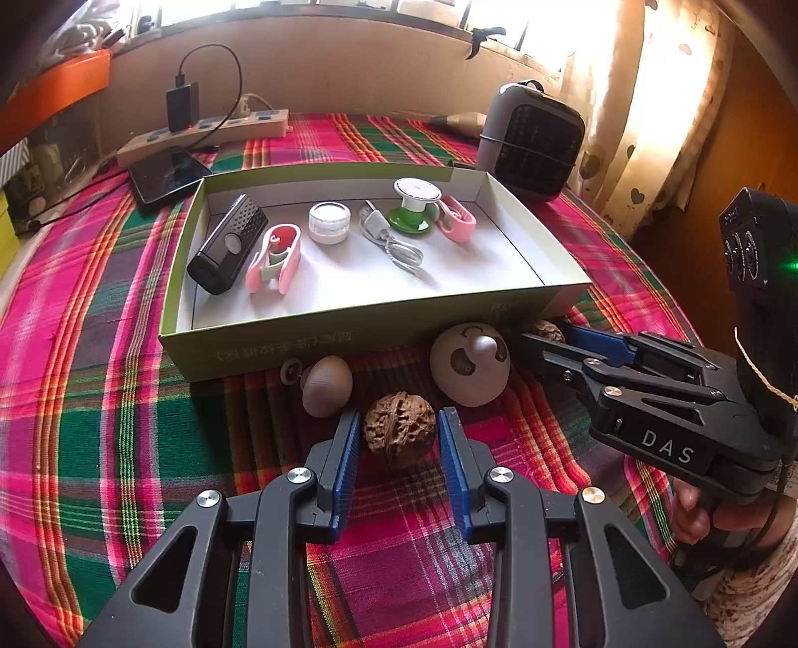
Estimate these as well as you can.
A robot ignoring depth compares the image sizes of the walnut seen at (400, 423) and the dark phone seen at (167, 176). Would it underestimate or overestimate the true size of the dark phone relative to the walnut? Underestimate.
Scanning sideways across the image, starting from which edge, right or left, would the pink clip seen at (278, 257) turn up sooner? Left.
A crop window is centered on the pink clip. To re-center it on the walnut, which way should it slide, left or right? Right.
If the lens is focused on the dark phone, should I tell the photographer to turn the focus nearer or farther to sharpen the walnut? Nearer.
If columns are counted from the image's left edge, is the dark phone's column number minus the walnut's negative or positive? Negative.
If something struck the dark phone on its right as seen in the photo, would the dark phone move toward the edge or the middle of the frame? The edge.
